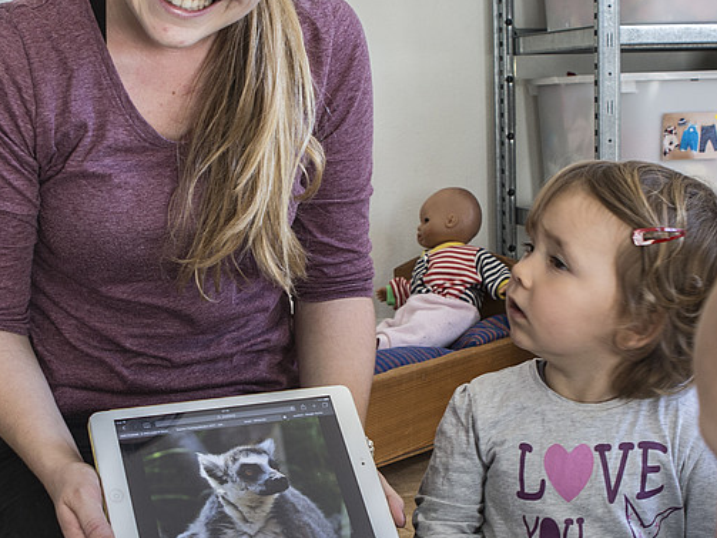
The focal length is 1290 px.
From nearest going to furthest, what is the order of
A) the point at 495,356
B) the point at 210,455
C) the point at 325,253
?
the point at 210,455 → the point at 325,253 → the point at 495,356

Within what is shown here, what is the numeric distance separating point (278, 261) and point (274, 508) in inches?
11.1

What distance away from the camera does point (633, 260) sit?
1233mm

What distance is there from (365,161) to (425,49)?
1.12 metres

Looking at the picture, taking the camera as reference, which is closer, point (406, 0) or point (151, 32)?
point (151, 32)

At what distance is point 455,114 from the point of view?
2516mm

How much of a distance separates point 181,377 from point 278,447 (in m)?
0.17

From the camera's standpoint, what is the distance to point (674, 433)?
3.99 ft

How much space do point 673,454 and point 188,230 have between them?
517mm

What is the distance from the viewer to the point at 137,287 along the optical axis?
1315mm

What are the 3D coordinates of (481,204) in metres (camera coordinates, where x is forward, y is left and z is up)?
(2.54, -0.24, 0.12)

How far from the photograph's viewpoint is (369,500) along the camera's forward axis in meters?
1.17

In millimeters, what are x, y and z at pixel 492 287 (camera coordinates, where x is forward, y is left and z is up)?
(2265, -233, -33)

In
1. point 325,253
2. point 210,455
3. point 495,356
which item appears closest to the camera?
point 210,455

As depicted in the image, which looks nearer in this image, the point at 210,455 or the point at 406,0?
the point at 210,455

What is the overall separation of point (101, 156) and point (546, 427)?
1.67ft

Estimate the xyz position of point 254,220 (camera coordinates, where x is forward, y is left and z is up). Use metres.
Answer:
(1.27, 0.10, 0.05)

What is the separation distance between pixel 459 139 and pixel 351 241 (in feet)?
3.81

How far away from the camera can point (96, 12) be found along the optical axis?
1.30 metres

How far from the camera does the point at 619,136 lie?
2.23 metres

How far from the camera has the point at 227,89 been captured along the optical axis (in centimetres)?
128

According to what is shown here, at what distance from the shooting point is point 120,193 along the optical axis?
1280 millimetres
